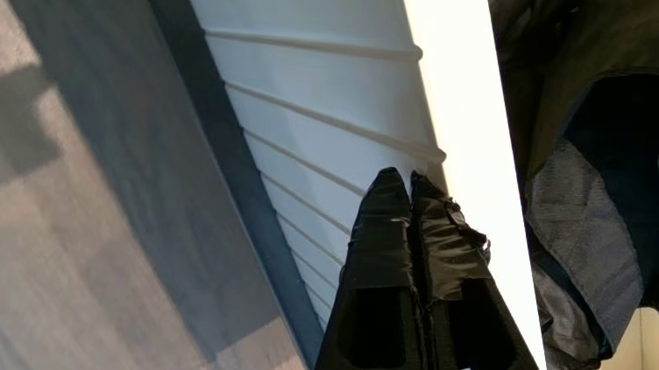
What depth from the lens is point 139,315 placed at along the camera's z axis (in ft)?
1.733

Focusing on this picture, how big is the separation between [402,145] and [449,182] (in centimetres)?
1.8

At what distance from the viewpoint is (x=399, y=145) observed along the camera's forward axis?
141 millimetres

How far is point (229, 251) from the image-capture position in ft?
1.822

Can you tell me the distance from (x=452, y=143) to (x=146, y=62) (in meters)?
0.410

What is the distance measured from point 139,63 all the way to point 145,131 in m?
0.056

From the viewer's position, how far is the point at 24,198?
1.520 feet

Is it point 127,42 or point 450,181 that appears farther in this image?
point 127,42

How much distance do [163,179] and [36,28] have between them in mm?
151

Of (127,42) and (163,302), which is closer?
(127,42)

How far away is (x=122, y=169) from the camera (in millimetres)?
493

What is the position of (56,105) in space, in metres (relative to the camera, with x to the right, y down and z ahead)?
(-0.215, -0.062, 0.460)

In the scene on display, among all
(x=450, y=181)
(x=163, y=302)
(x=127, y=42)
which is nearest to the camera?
(x=450, y=181)

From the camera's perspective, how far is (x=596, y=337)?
0.217 m

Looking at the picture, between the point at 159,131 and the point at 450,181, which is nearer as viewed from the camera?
the point at 450,181

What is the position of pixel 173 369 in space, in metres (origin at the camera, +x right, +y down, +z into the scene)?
(-0.155, 0.184, 0.557)

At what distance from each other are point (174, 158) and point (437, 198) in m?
0.421

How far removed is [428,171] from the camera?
5.14 inches

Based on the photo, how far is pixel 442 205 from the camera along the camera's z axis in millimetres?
119

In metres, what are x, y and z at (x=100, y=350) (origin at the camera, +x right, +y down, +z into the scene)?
(-0.211, 0.153, 0.520)

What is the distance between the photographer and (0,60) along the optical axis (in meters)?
0.436

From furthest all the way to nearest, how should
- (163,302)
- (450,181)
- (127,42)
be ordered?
(163,302) → (127,42) → (450,181)

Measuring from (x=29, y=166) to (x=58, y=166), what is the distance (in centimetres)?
2.1
